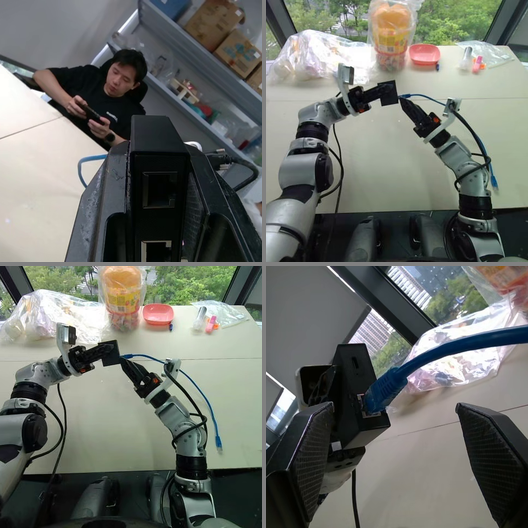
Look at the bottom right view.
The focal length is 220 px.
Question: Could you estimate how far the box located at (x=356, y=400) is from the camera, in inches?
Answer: 4.8

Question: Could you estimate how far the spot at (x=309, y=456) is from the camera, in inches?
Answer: 2.7

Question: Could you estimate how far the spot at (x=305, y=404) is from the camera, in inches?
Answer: 7.4

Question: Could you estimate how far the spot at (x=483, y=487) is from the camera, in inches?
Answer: 3.2

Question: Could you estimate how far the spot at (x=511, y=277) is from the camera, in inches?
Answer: 12.2

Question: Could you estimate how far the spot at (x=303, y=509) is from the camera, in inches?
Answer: 2.5

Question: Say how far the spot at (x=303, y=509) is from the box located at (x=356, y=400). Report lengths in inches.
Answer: 2.7

